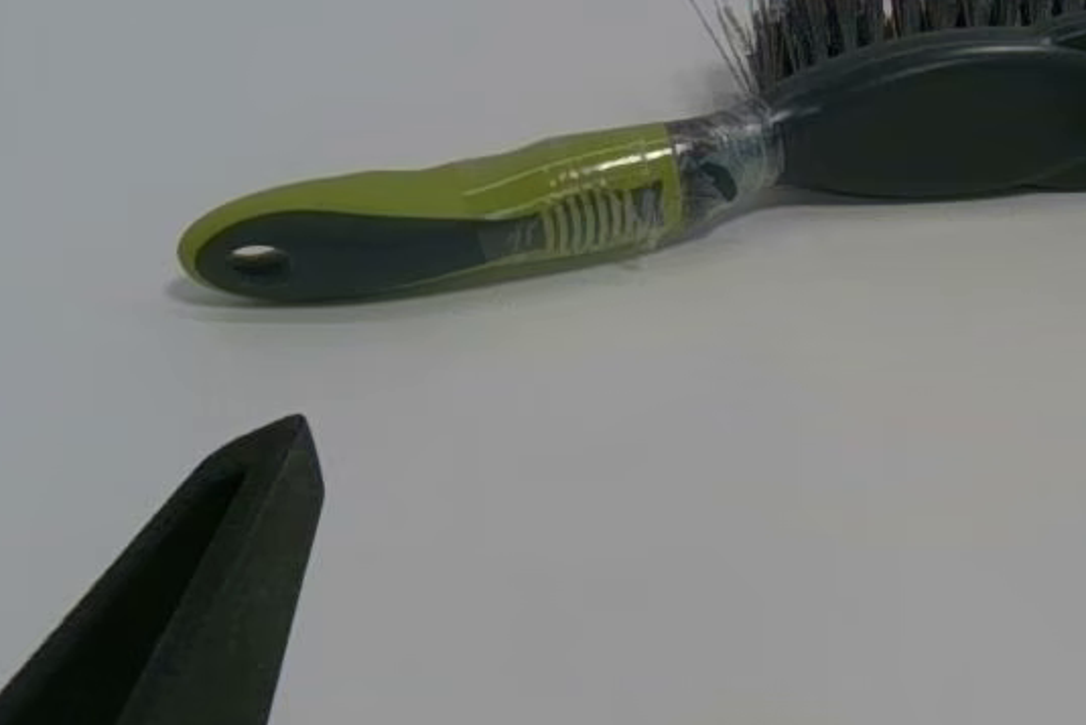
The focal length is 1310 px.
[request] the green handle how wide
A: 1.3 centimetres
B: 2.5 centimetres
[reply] B
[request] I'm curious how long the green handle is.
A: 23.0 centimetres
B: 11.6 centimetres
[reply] B
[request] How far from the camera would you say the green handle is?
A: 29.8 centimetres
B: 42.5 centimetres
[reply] A
